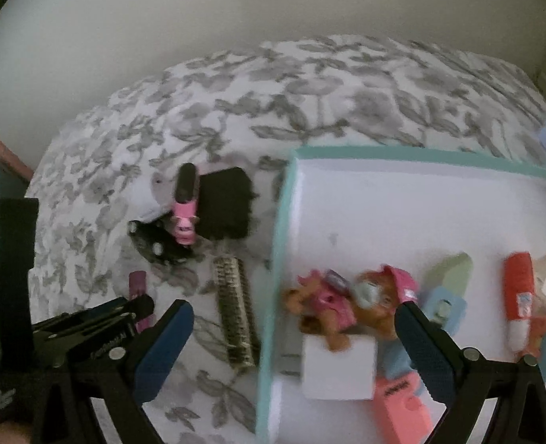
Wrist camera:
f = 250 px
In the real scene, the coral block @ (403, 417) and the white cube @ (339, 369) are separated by 5.6 centimetres, point to point.
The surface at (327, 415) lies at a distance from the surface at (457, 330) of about 11.0 centimetres.
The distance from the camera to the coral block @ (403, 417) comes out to 9.5 centimetres.
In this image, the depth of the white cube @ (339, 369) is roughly 11.5 centimetres.
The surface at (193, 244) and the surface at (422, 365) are 19.2 centimetres apart.
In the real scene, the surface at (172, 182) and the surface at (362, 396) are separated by 25.2 centimetres, point to point.
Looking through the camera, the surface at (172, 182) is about 24.3 centimetres away.
